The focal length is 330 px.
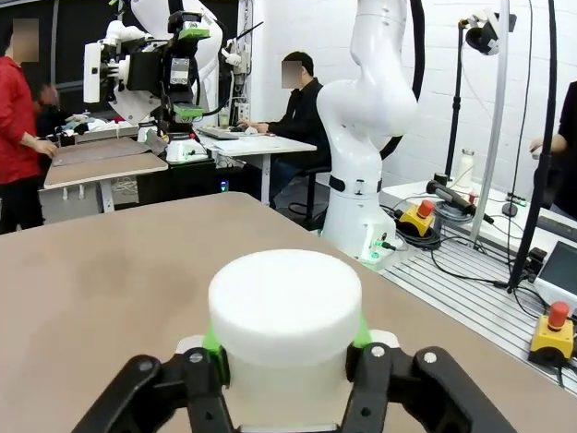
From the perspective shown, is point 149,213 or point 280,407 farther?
point 149,213

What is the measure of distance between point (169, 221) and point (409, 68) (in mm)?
2583

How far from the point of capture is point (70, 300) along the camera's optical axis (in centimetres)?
34.2

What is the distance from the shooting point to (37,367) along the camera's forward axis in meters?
0.234

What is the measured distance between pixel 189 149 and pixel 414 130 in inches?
74.60

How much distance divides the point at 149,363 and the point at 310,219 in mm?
2549

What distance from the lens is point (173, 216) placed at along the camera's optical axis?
1.997 ft

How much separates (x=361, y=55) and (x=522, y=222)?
772 mm

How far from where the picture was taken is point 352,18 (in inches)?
111.69

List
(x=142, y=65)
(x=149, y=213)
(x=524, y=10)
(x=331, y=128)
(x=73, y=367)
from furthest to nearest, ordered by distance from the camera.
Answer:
(x=524, y=10) → (x=331, y=128) → (x=149, y=213) → (x=142, y=65) → (x=73, y=367)

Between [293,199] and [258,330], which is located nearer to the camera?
[258,330]

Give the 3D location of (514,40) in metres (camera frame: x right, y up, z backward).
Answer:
(1.587, 1.242, -1.727)

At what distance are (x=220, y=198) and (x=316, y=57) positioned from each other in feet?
10.405

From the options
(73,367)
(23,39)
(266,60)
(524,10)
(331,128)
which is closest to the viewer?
(73,367)

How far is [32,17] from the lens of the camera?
2.493 m

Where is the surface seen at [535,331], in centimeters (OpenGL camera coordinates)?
(42.7, -19.7, -44.0)

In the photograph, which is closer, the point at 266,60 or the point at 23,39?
the point at 23,39

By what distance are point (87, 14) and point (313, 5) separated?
8.802 ft

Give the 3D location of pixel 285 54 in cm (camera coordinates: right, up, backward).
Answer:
(-3.2, 197.2, -374.0)

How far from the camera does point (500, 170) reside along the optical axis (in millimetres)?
2083

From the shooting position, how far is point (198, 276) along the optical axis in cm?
42.1

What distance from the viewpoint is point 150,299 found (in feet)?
1.201

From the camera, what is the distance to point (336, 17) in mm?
2990
